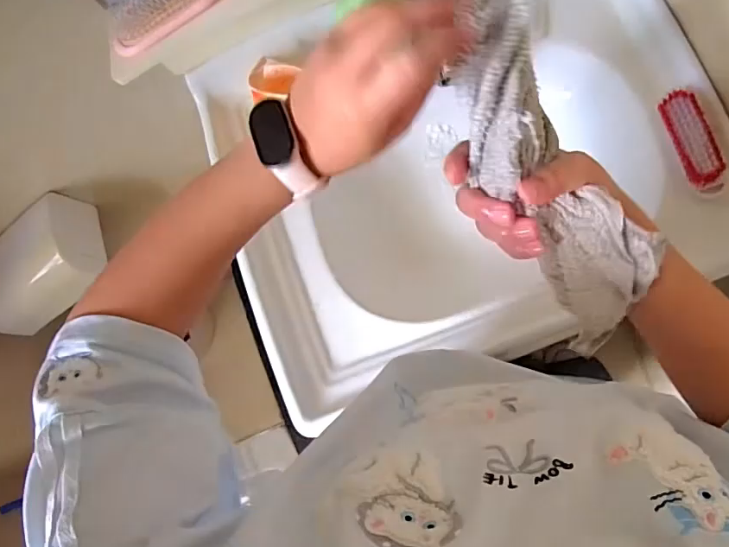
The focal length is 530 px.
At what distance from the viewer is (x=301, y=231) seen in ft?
2.129

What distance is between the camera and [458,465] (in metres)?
0.243

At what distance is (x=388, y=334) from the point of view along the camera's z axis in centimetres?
60.0

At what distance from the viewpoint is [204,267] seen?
0.297 metres

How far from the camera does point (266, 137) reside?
0.950ft

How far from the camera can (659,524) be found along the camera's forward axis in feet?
0.575

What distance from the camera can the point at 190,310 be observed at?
0.311m

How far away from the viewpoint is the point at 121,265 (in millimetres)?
290

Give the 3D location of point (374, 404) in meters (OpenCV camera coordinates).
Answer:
(0.006, 0.091, 0.361)

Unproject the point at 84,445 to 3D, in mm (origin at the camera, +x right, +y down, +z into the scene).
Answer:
(-150, 77, 235)

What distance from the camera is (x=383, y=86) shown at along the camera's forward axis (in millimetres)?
240
